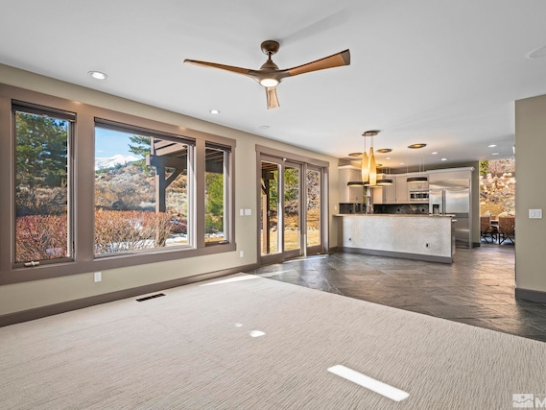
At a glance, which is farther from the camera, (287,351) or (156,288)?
(156,288)

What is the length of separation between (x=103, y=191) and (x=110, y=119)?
3.14 feet

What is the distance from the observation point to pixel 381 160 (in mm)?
8906

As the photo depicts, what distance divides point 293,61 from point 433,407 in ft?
9.85

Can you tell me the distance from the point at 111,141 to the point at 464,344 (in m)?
4.59

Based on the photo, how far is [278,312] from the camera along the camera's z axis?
3278 mm

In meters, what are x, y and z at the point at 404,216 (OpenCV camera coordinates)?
(3.21, 0.28, 7.03)

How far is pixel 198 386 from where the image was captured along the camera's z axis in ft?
6.19

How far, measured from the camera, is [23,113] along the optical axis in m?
3.09

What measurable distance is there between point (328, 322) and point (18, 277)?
3309 mm

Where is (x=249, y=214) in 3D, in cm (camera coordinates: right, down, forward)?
(-46, 19, 554)

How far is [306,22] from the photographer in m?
2.27

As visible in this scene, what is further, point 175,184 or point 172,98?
point 175,184

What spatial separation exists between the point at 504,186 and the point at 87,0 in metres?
15.4

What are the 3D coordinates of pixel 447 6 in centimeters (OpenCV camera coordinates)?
(127, -145, 211)

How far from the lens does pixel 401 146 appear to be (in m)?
6.86

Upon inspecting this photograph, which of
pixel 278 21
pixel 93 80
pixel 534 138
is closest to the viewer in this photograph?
pixel 278 21

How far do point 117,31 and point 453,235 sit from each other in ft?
23.5

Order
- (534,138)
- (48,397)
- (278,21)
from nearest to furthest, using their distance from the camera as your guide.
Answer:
1. (48,397)
2. (278,21)
3. (534,138)

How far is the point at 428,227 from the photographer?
6603mm

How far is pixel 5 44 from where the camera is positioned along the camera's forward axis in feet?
8.20

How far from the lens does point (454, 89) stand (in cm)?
362

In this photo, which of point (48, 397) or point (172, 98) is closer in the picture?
point (48, 397)
